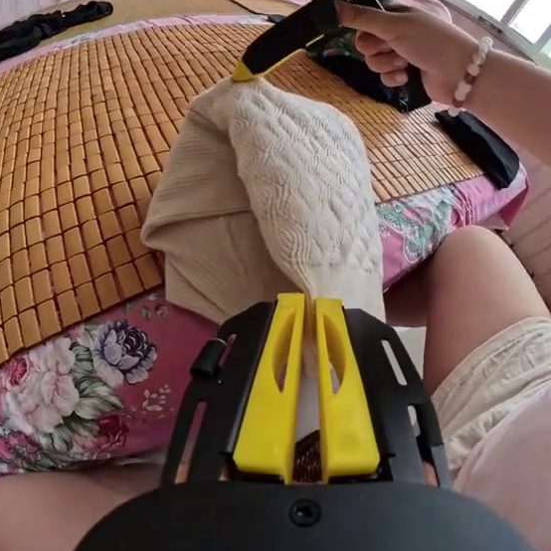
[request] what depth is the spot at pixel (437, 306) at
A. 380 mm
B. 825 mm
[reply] A
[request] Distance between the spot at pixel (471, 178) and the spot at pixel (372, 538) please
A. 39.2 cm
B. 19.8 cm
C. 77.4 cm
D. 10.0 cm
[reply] C
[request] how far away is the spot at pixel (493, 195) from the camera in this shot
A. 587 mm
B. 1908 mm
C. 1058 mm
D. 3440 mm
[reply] A
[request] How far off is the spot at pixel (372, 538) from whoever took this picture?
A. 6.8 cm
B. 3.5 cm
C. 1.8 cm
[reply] B
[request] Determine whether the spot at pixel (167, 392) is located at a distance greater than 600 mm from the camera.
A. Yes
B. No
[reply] B
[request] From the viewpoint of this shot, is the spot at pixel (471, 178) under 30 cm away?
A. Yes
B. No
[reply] B
